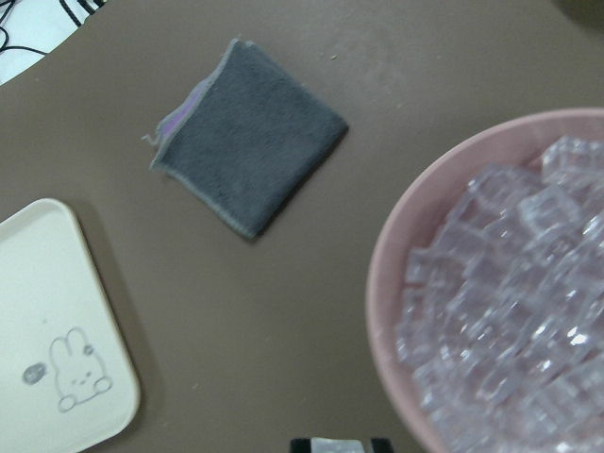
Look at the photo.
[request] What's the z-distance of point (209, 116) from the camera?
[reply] 36.5 cm.
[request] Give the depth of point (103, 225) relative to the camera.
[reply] 39.5 cm.
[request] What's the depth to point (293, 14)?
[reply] 36.4 cm.
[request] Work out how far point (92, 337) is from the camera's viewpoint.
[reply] 38.3 cm.
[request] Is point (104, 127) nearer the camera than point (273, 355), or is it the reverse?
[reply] Point (273, 355).
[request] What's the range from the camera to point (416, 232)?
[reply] 24.7 cm.
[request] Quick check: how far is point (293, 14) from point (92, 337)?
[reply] 32.7 cm.
